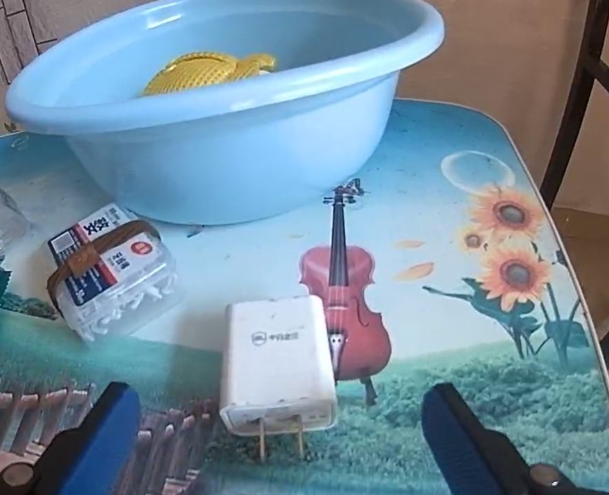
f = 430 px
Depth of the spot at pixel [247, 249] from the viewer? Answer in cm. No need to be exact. Approximately 22 cm.
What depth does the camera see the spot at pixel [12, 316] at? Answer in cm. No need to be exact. Approximately 19 cm.
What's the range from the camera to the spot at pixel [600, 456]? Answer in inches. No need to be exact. Approximately 5 in.
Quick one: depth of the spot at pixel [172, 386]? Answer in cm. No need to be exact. Approximately 16 cm.
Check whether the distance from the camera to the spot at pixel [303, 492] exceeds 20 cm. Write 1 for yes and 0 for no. 0
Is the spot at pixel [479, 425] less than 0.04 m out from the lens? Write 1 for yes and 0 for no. 0
